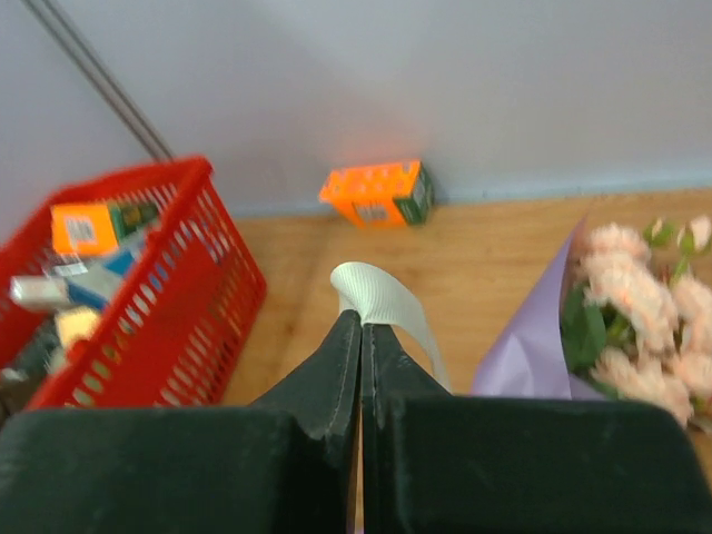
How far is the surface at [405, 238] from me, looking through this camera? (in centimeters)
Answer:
72 cm
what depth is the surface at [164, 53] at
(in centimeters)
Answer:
73 cm
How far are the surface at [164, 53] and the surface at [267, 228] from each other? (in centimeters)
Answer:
33 cm
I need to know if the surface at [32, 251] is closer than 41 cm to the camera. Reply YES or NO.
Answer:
NO
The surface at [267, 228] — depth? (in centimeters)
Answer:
89 cm
